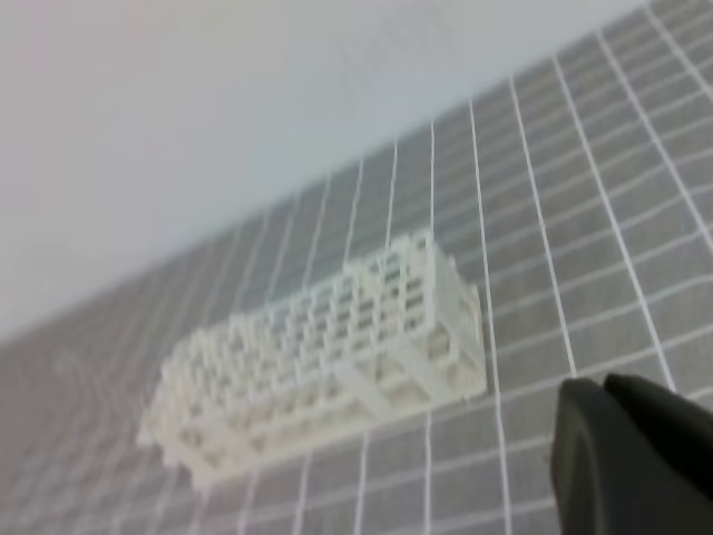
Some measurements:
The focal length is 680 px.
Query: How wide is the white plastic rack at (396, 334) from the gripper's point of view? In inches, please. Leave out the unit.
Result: 4.4
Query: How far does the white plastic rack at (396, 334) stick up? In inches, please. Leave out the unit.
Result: 2.6
